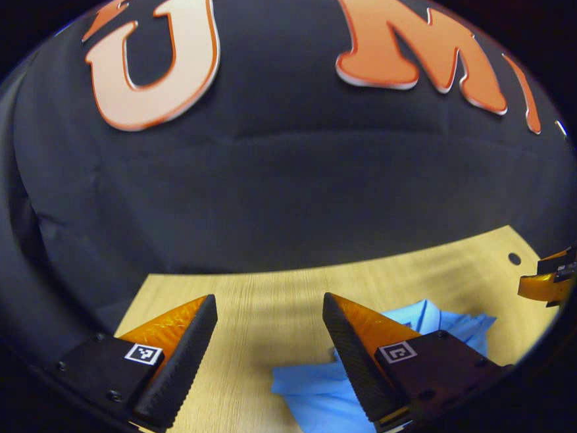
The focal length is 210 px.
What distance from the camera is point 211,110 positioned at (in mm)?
238

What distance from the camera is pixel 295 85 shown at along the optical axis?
0.736ft

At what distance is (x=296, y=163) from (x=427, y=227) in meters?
0.298

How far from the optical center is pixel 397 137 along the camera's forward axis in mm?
256

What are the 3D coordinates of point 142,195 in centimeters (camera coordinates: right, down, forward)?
(-25.7, -4.4, 30.6)

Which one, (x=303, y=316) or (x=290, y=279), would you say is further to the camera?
(x=290, y=279)

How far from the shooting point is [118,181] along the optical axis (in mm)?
288

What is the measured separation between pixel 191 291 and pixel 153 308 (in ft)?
0.336

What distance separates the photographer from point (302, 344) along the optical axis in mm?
277

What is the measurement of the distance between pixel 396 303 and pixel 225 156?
399 millimetres

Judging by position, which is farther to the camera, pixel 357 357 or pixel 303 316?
pixel 303 316

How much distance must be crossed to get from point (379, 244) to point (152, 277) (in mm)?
538

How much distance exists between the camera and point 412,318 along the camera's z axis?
0.271 metres

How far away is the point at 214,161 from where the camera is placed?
28.4 cm

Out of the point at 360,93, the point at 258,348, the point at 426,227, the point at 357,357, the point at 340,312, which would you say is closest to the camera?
the point at 357,357

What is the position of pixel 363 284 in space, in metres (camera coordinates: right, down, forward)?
(0.149, 0.149, 0.373)

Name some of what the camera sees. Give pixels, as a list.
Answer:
- light blue short-sleeved polo shirt (322, 398)

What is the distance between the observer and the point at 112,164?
10.68 inches
